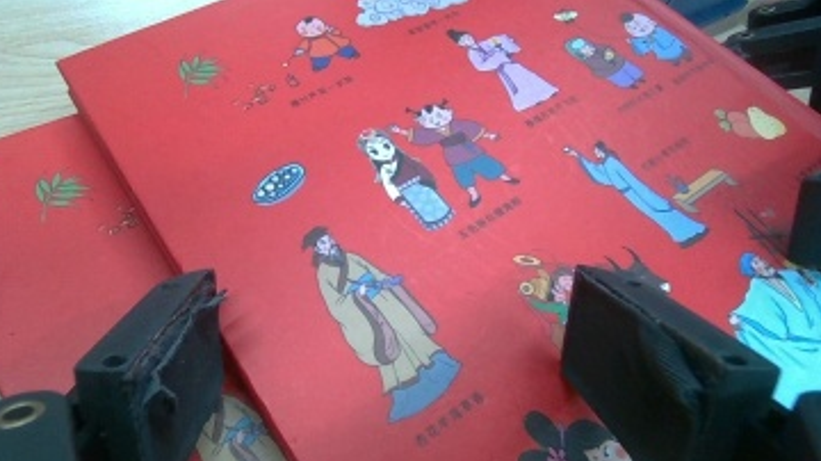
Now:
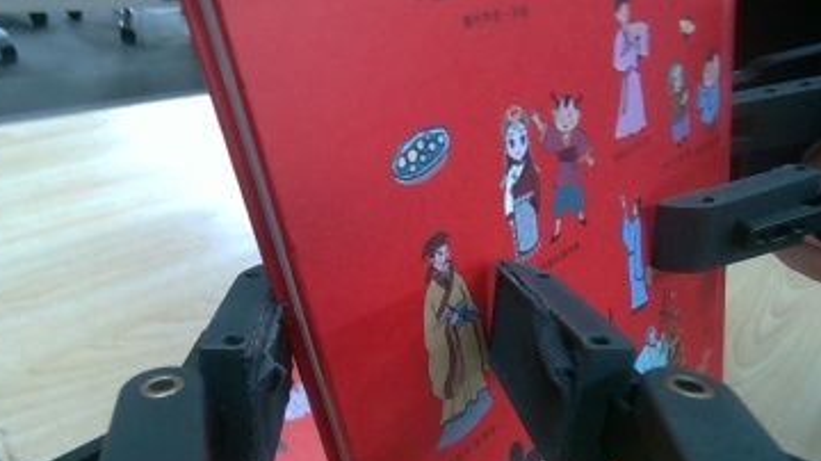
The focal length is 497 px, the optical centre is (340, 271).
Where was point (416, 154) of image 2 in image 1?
moved
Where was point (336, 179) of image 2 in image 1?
moved
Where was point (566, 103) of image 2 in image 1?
moved
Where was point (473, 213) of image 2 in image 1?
moved
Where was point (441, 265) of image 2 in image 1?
moved
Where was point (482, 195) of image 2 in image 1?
moved
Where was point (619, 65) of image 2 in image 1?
moved
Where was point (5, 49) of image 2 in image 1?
out of view
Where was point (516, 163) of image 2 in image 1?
moved
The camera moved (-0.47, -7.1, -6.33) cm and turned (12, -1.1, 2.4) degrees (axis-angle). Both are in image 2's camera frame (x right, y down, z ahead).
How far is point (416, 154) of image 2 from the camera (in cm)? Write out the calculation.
Match in image 1: it moved, so can't triangulate
Depth by eye ~ 8.6 cm
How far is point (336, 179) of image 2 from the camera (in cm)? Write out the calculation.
Match in image 1: it moved, so can't triangulate
Depth by eye ~ 7.7 cm
